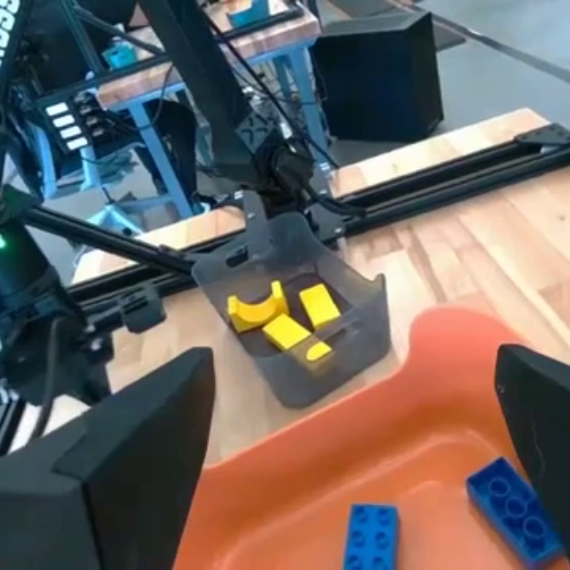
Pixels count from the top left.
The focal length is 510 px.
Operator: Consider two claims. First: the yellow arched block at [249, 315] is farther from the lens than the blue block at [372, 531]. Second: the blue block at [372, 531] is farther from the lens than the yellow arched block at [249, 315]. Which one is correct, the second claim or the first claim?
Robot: the first claim
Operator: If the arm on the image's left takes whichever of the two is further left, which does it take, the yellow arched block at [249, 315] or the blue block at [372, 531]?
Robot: the yellow arched block
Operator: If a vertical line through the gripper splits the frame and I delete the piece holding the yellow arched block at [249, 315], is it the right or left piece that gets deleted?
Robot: left
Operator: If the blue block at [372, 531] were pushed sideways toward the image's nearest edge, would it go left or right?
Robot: right
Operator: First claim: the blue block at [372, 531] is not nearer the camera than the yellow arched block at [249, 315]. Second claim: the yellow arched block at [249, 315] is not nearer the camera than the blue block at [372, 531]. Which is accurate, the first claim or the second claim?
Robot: the second claim
